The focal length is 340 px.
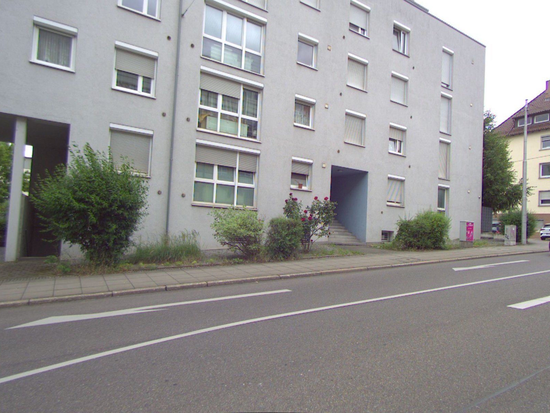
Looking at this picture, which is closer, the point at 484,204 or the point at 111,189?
the point at 111,189

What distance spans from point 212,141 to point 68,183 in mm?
5750

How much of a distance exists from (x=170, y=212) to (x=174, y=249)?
228 cm

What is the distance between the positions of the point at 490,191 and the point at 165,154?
75.3ft

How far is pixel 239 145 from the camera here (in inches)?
542

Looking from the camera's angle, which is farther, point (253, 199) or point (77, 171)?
point (253, 199)

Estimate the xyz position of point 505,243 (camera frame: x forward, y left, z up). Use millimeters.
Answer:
(18697, -12573, -1928)

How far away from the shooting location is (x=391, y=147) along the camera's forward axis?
19.2 m

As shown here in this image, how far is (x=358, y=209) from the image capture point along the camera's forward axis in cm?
1783

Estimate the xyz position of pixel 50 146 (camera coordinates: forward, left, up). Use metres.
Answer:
(14.80, 9.95, 2.54)

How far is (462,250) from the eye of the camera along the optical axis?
15.1 m

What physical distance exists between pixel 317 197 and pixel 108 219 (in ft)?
31.3

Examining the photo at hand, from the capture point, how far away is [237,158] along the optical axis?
1390 centimetres

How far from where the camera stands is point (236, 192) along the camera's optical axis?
45.9 feet

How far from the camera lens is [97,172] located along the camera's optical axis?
8.61m

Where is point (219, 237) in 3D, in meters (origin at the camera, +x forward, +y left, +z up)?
(10.86, 1.79, -0.97)

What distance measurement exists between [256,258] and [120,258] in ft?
13.6

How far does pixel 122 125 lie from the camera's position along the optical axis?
11.5 m

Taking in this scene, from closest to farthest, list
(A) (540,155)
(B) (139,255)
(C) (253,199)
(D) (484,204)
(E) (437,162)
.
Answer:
(B) (139,255)
(C) (253,199)
(E) (437,162)
(D) (484,204)
(A) (540,155)

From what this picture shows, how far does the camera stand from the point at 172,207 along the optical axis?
40.4 feet

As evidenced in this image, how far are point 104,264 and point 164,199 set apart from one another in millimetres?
3677

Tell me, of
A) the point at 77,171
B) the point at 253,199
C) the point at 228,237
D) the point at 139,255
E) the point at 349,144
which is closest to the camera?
the point at 77,171

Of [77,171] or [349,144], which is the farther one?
[349,144]
